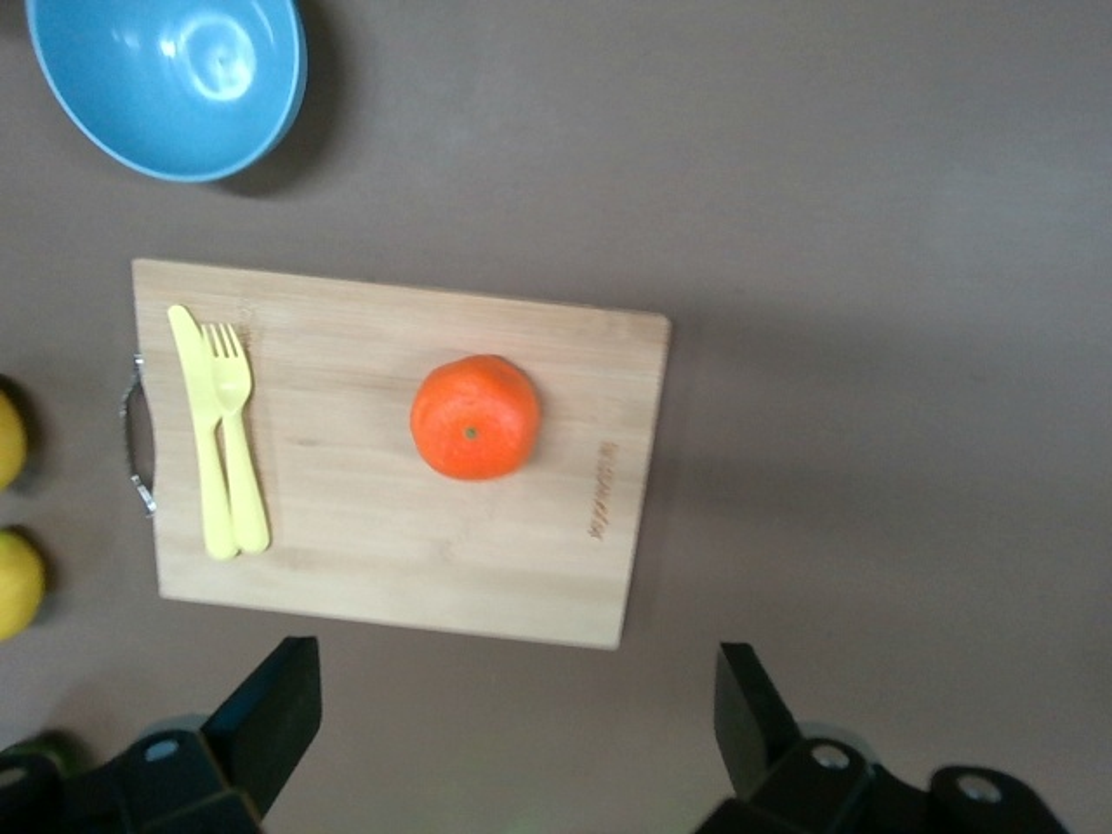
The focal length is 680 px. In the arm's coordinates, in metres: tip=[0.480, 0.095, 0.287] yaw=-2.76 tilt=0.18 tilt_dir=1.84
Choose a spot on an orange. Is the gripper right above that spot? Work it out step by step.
Orange: at (476, 407)
Spot straight below the gripper: (553, 406)
Gap right in the picture ≈ -0.041 m
Gap up in the picture ≈ 0.014 m
Picture right, in the arm's axes = (cos(yaw), sin(yaw)) = (cos(-2.76), sin(-2.76)) = (-0.928, -0.372)
Picture up, in the arm's axes = (-sin(yaw), cos(yaw)) = (0.372, -0.928)
Move = gap right × picture right + gap up × picture up = -0.041 × (-0.928, -0.372) + 0.014 × (0.372, -0.928) = (0.043, 0.002) m
Target = tip + move = (0.480, 0.095) + (0.043, 0.002) = (0.523, 0.097) m
Distance to move = √(0.043² + 0.002²) = 0.043 m
Lined up (within 0.02 m)? 0.043 ≥ 0.02, so no
